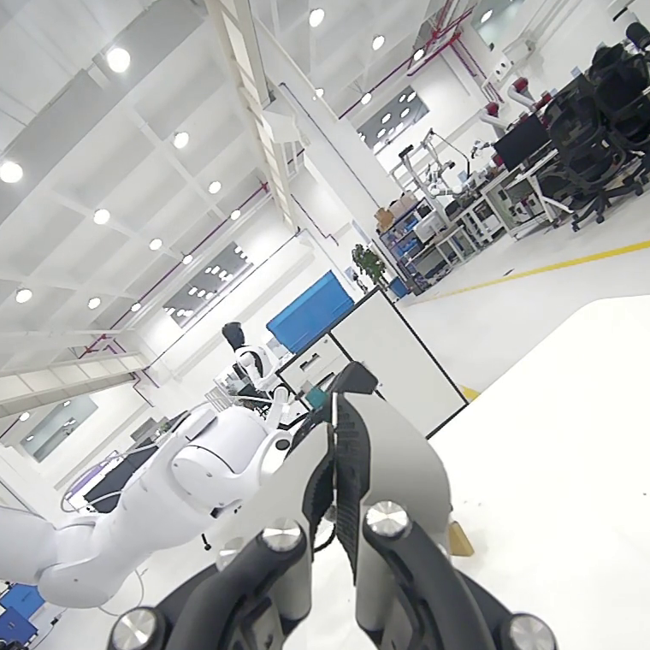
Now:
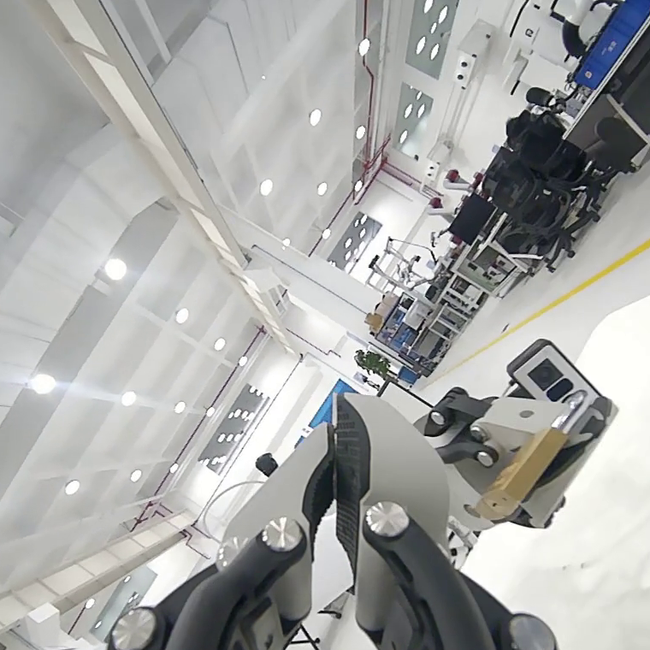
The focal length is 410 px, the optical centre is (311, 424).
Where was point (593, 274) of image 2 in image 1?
[611, 248]
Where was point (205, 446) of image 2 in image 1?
[173, 295]
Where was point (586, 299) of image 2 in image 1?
[591, 271]
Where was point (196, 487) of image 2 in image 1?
[155, 334]
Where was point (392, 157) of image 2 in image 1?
[466, 36]
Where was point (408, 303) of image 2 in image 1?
[425, 211]
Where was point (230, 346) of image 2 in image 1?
[225, 194]
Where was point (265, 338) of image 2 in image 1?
[266, 197]
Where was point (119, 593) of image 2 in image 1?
[56, 415]
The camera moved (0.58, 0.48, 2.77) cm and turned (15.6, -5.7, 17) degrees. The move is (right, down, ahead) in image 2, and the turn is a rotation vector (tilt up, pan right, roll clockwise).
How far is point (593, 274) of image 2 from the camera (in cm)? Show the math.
Match in image 1: (611, 248)
Lens distortion: too large to triangulate
Estimated depth ≈ 284.8 cm
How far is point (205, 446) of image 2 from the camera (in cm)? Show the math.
Match in image 1: (173, 295)
Lens distortion: small
With the camera's turn undone = (173, 295) rotated by (-15.6, 5.7, -17) degrees = (207, 448)
Shift in x = 207 - 205 = 2 px, too small to triangulate
Estimated depth ≈ 659.9 cm
